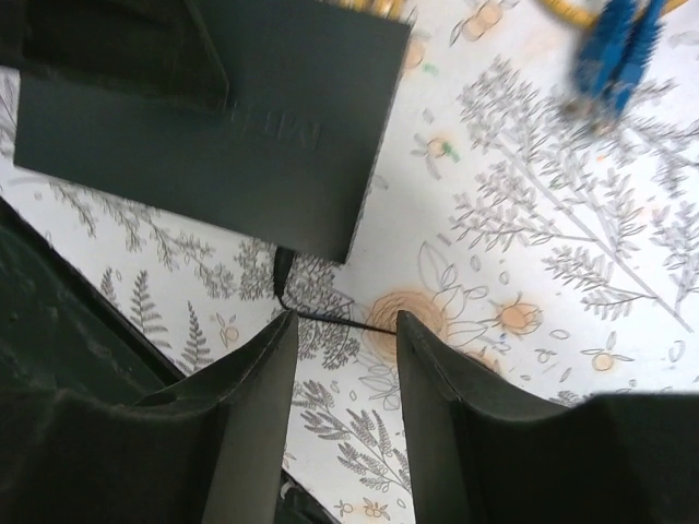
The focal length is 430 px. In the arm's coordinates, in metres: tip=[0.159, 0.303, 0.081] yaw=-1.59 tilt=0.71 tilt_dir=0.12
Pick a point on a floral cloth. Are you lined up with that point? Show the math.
Floral cloth: pixel (540, 242)
Spot straight below the gripper: (363, 283)
Gap right in the image ≈ 0.083 m
Gap up in the image ≈ 0.022 m
Image right, in the arm's axes = (cos(yaw), sin(yaw)) = (cos(-1.59), sin(-1.59)) = (-0.019, -1.000)
Image up, in the arm's axes = (-sin(yaw), cos(yaw)) = (1.000, -0.019)
Move = gap right × image right + gap up × image up = 0.083 × (-0.019, -1.000) + 0.022 × (1.000, -0.019) = (0.020, -0.083) m
New position = tip + move = (0.159, 0.303) + (0.020, -0.083) = (0.179, 0.220) m
Distance to move = √(0.020² + (-0.083)²) = 0.085 m
Lined up (within 0.02 m)? 0.085 ≥ 0.02, so no
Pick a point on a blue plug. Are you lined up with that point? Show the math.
Blue plug: pixel (601, 55)
Spot straight below the gripper: (363, 283)
Gap right in the image ≈ 0.095 m
Gap up in the image ≈ 0.098 m
Image right, in the arm's axes = (cos(yaw), sin(yaw)) = (cos(-1.59), sin(-1.59)) = (-0.019, -1.000)
Image up, in the arm's axes = (-sin(yaw), cos(yaw)) = (1.000, -0.019)
Move = gap right × image right + gap up × image up = 0.095 × (-0.019, -1.000) + 0.098 × (1.000, -0.019) = (0.096, -0.097) m
New position = tip + move = (0.159, 0.303) + (0.096, -0.097) = (0.255, 0.206) m
Distance to move = √(0.096² + (-0.097)²) = 0.136 m
Lined up (within 0.02 m)? 0.136 ≥ 0.02, so no
